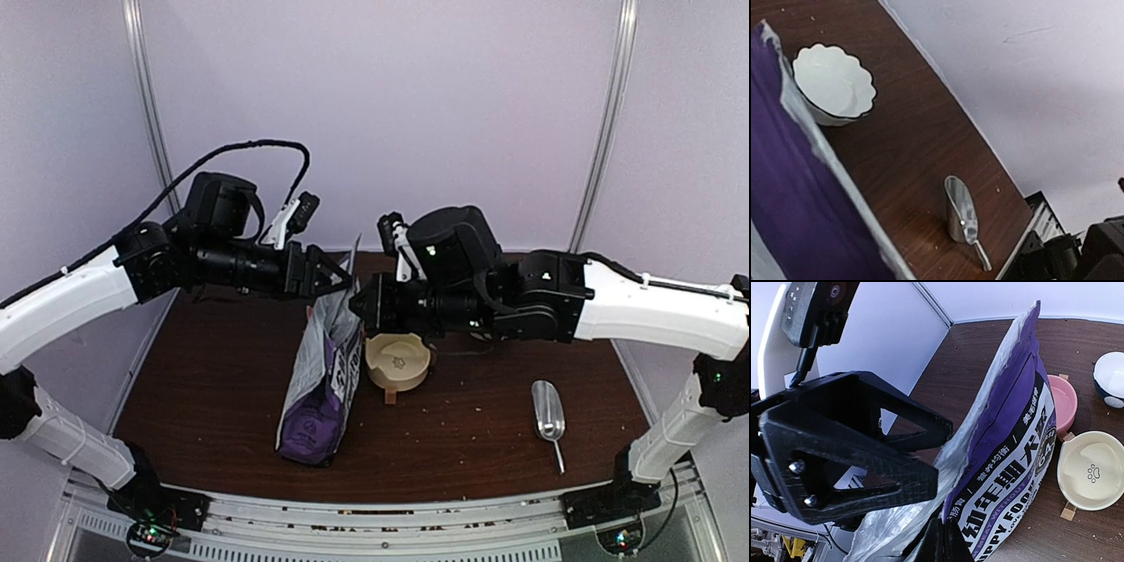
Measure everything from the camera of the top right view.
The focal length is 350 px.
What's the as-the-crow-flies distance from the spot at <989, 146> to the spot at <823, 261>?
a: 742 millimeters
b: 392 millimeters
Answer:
a: 742 millimeters
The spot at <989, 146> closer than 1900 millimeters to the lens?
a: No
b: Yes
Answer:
b: Yes
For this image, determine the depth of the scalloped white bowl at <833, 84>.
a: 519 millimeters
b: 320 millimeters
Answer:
a: 519 millimeters
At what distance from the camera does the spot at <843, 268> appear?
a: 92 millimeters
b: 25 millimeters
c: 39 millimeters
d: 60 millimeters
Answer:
a: 92 millimeters
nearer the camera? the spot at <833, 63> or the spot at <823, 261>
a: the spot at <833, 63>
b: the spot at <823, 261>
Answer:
b: the spot at <823, 261>
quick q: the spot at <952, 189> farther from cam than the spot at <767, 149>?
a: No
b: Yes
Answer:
b: Yes
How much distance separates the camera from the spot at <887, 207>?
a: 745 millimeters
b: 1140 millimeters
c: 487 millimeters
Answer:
c: 487 millimeters
